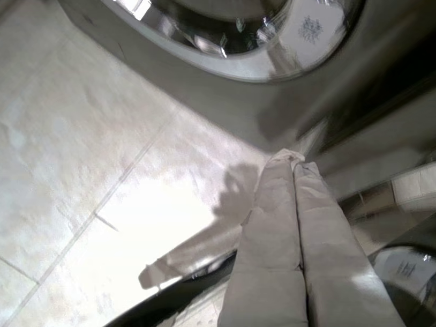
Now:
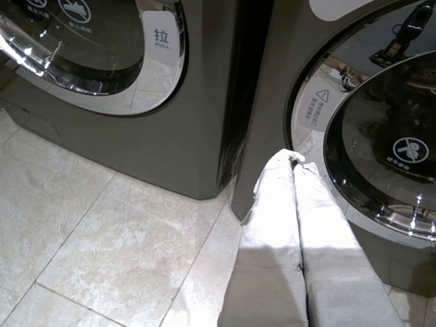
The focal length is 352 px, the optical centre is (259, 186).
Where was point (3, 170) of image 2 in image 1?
[58, 79]
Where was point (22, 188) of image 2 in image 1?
[79, 105]
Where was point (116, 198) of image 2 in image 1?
[179, 135]
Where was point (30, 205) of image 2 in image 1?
[88, 127]
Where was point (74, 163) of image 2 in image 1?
[135, 83]
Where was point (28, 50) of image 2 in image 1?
out of view
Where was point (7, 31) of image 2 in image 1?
out of view
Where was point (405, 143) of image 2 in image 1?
out of view
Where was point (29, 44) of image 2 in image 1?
out of view
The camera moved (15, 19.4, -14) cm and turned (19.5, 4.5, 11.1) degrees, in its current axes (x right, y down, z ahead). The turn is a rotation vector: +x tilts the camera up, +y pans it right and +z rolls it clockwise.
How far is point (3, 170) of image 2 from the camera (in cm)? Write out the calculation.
Match in image 1: (58, 79)
Lens distortion: small
Corrected for the turn = (58, 79) rotated by (-19.5, -4.5, -11.1) degrees = (20, 243)
Disparity in y = 243 - 170 = 73 px
Pixels from centre = 243 - 186 = 57 px
Depth = (focal length * move down - pixels from centre * move ahead) / disparity = (352 * 19.4 - 57 * (-14)) / 73 = (6828.8 - (-798)) / 73 = 7626.8 / 73 = 104.5 cm
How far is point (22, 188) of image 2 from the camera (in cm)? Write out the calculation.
Match in image 1: (79, 105)
Lens distortion: small
Corrected for the turn = (79, 105) rotated by (-19.5, -4.5, -11.1) degrees = (42, 265)
Disparity in y = 265 - 188 = 77 px
Pixels from centre = 265 - 186 = 79 px
Depth = (focal length * move down - pixels from centre * move ahead) / disparity = (352 * 19.4 - 79 * (-14)) / 77 = (6828.8 - (-1106)) / 77 = 7934.8 / 77 = 103.0 cm
